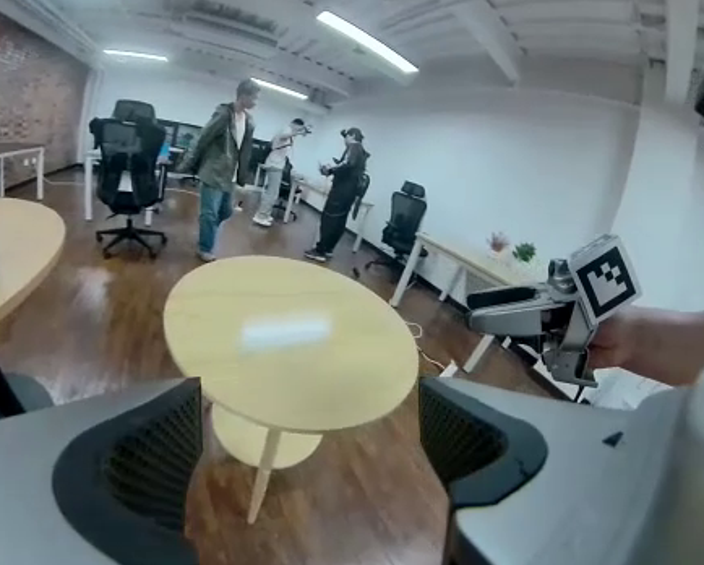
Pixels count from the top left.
Q: Out of the spot at pixel (263, 377) and the round table located at (284, 333), which one is the farther away?
A. the spot at pixel (263, 377)
B. the round table located at (284, 333)
A: B. the round table located at (284, 333)
Q: Out of the spot at pixel (502, 85) and the spot at pixel (297, 309), which one is the farther away?
A. the spot at pixel (297, 309)
B. the spot at pixel (502, 85)
A: B. the spot at pixel (502, 85)
Q: Out of the spot at pixel (403, 245) and the spot at pixel (310, 370), which one is the farther away?
A. the spot at pixel (403, 245)
B. the spot at pixel (310, 370)
A: A. the spot at pixel (403, 245)
Q: Out of the spot at pixel (386, 252) and the spot at pixel (135, 263), which one is the farther away?
A. the spot at pixel (135, 263)
B. the spot at pixel (386, 252)
A: B. the spot at pixel (386, 252)
